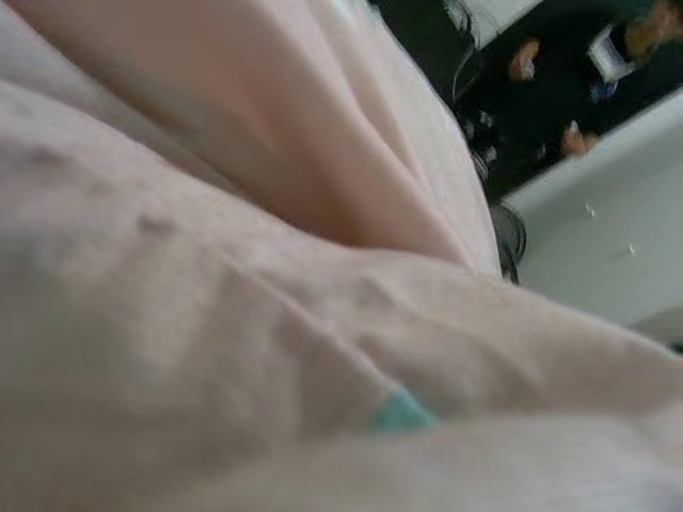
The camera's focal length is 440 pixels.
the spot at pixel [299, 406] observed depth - 3.1 in.
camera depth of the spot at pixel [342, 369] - 3.1 in.
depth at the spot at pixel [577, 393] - 3.4 in.
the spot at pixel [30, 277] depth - 3.0 in.
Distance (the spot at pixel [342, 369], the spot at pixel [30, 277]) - 2.2 in.
